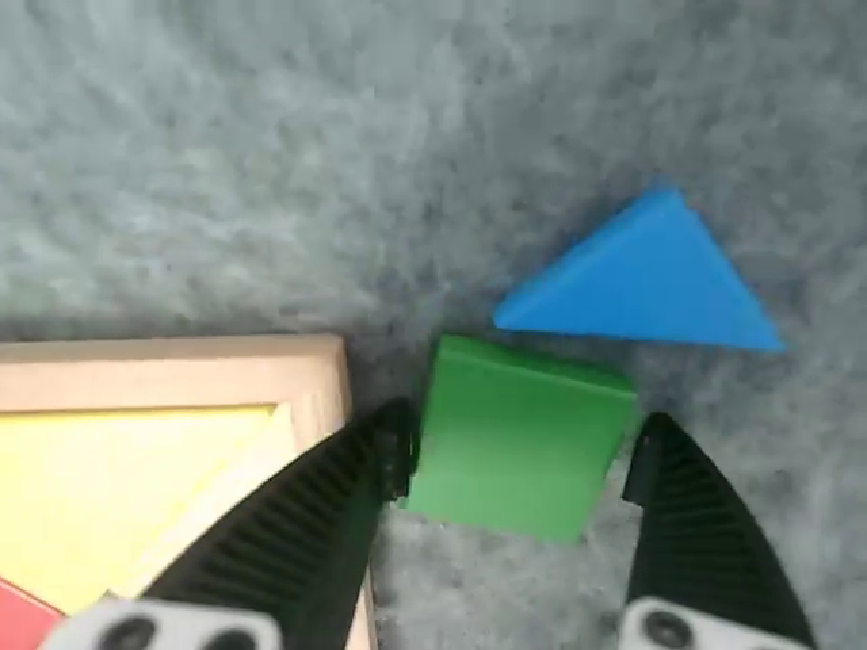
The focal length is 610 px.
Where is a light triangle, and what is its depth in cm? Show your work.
Location: (637, 278)
Endpoints: (637, 338), (649, 191)
Size in pixels = sqrt((649 - 637)**2 + (338 - 191)**2) = 147 px
True size ~ 2.4 cm
Distance = focal length * true size / size in pixels = 610 * 2.4 / 147 = 10.0 cm
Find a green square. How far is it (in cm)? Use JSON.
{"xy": [522, 454], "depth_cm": 11.3}
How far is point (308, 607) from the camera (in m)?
0.08
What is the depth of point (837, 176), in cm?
9.9
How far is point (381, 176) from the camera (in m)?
0.10
